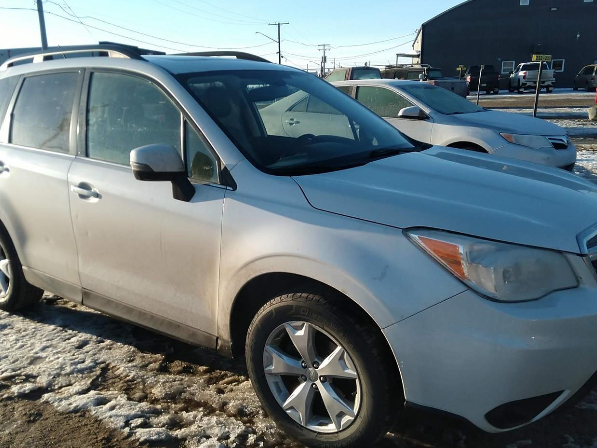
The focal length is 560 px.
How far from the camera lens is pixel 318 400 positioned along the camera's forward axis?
2.60 meters

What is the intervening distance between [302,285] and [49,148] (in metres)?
2.12

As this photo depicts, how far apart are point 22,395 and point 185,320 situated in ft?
3.50

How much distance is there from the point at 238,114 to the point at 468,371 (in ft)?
5.84

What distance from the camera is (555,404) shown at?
228 cm

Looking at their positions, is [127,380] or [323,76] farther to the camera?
[323,76]

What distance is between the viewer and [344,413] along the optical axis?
2442 mm

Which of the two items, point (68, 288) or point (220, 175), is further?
point (68, 288)

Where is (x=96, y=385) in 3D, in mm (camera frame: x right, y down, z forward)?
(-1181, 941, 3181)

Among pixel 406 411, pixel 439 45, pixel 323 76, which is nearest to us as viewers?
pixel 406 411

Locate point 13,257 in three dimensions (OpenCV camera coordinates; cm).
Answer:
(-205, 24, 392)

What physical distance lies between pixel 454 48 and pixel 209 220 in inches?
2213

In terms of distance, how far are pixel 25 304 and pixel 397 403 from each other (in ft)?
10.1

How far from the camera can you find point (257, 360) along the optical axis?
264cm

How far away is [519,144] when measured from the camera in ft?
24.0

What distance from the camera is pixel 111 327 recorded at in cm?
400

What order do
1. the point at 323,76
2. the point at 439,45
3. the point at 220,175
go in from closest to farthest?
the point at 220,175 < the point at 323,76 < the point at 439,45

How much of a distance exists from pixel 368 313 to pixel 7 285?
308cm

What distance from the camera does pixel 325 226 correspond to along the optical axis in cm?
240

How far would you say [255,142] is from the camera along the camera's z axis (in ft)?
9.60

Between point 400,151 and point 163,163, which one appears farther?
point 400,151

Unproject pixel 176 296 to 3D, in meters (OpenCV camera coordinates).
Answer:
(-0.65, 0.39, 2.95)

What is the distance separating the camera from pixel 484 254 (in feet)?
7.21
